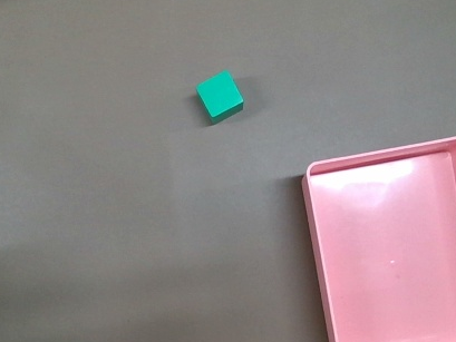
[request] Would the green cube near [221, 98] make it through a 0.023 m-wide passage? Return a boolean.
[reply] False
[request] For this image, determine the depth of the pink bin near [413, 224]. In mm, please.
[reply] 624 mm.
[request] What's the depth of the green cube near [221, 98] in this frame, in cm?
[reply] 58 cm.
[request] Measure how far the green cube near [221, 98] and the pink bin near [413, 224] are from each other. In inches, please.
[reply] 13 in.
